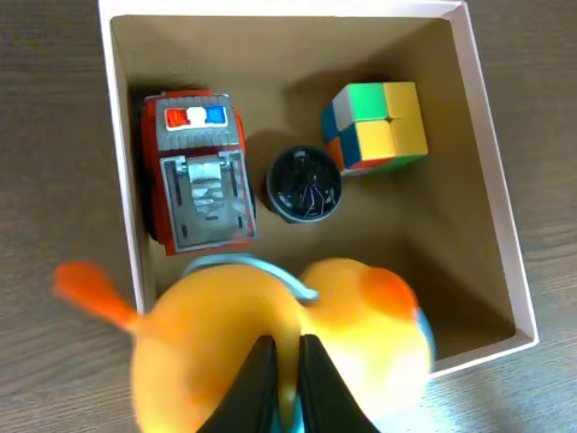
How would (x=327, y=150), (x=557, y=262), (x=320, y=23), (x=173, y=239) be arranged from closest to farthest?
(x=173, y=239)
(x=320, y=23)
(x=327, y=150)
(x=557, y=262)

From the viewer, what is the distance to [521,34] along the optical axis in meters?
0.359

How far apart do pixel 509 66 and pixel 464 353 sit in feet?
0.924

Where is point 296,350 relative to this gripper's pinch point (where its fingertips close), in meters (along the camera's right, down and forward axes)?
(0.002, -0.003, -0.004)

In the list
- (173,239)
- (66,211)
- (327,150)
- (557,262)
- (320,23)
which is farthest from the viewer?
(557,262)

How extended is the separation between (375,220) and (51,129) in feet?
0.752

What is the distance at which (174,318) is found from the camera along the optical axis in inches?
3.91

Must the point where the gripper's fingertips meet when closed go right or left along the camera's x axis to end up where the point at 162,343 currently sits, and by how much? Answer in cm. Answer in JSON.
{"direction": "left", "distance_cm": 3.2}

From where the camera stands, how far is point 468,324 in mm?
237

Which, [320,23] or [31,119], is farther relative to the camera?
[31,119]

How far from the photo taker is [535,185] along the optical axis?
13.28 inches

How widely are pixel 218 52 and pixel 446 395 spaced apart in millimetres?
284

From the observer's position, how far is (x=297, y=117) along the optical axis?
0.287 meters

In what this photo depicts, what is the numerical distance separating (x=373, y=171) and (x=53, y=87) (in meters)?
0.224

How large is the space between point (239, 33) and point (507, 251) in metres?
0.181

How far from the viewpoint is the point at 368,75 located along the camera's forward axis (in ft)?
0.933

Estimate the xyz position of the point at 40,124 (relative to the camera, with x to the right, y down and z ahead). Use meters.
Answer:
(-0.158, -0.059, 0.248)

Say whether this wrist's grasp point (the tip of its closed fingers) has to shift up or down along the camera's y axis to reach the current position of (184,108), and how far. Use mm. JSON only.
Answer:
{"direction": "up", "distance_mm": 88}

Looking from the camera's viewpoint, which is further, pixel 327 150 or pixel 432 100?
pixel 327 150

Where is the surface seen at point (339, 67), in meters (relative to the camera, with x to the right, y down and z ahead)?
(0.035, -0.102, 0.267)

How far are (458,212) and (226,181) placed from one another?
0.141 metres

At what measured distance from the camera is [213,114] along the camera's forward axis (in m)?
0.201

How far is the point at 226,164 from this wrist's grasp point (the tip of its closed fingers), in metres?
0.119

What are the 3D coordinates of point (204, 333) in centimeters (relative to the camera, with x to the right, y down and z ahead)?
(-2.0, 2.8, 9.4)

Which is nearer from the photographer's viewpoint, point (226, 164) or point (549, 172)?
point (226, 164)

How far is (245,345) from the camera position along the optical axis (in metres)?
0.091

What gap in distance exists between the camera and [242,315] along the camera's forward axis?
9.4 cm
